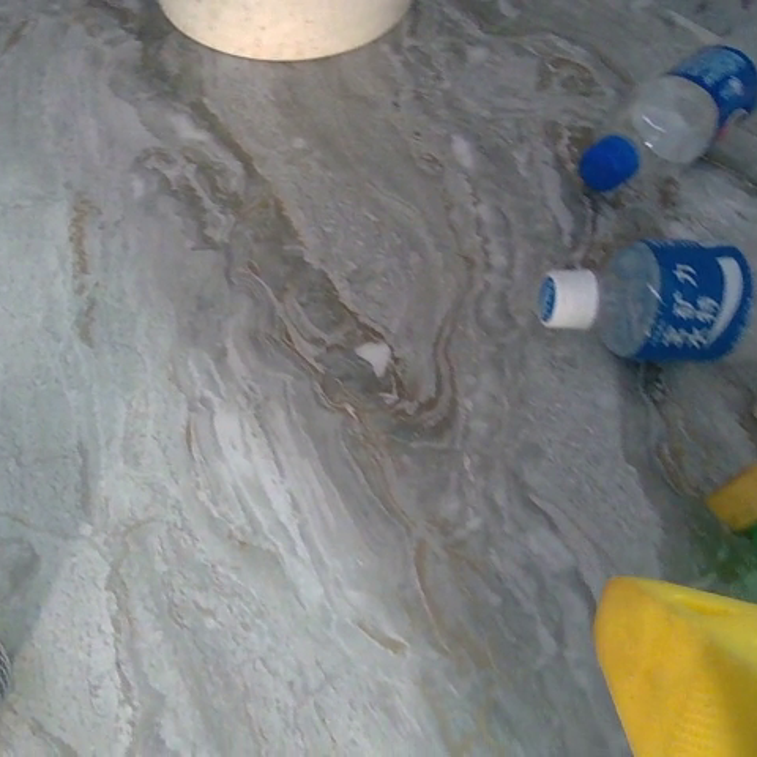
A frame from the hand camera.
In a 1x2 grid whose cells are indexed by increasing x, which cell contains the blue-capped bottle near 667,125, column 0 or column 1?
A) column 1 B) column 0
-> A
If this image were displayed normally, would the green bottle near 751,503 show up on the left or right half?
A) left B) right
-> B
